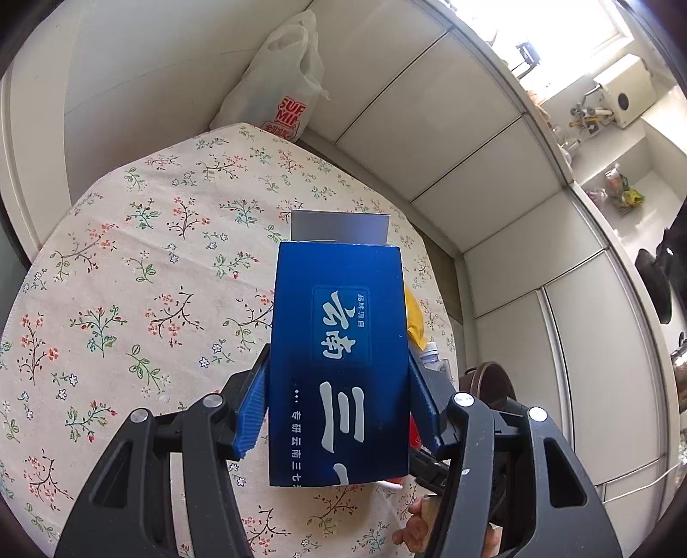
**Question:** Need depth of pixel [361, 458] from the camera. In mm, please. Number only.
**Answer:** 84

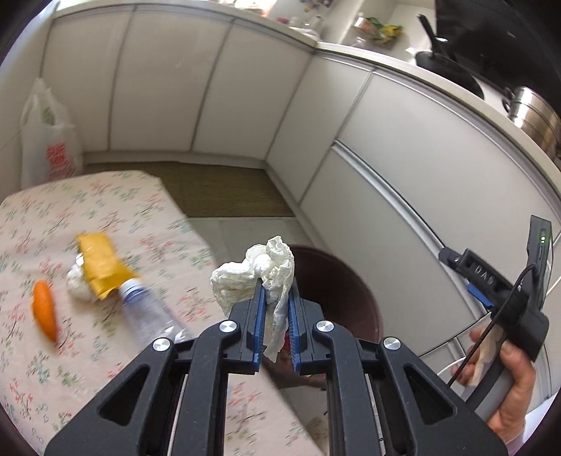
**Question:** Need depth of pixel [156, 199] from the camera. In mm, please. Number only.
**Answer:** 390

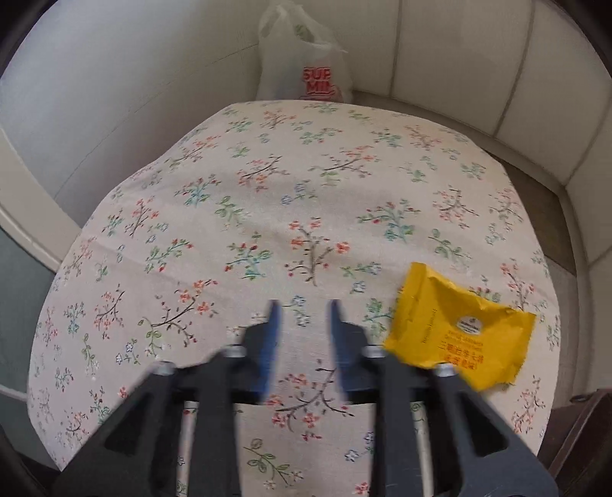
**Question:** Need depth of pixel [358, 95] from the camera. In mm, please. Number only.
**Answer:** 706

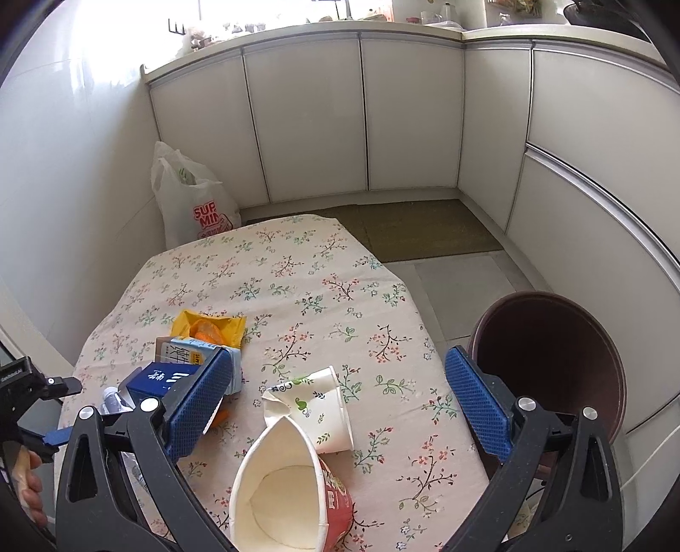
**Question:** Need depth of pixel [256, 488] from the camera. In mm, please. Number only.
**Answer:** 173

